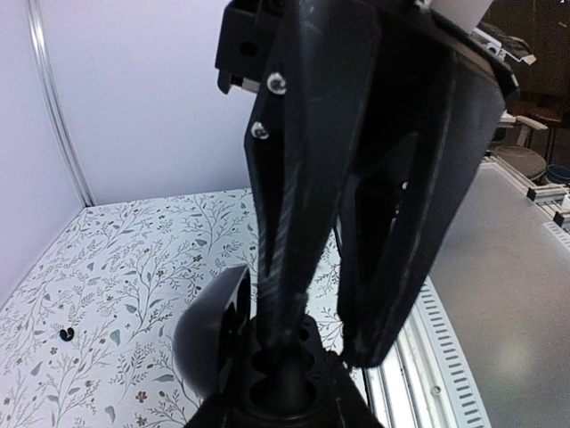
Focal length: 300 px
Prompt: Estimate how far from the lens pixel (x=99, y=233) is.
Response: 0.657 meters

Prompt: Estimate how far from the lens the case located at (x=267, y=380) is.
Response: 0.063 meters

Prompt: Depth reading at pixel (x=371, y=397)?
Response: 0.290 meters

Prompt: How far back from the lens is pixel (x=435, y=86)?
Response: 0.062 meters

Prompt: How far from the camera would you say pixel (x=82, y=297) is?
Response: 0.469 meters

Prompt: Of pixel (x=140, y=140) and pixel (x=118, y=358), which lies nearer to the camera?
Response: Pixel (x=118, y=358)

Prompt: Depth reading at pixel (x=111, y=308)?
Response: 0.442 meters

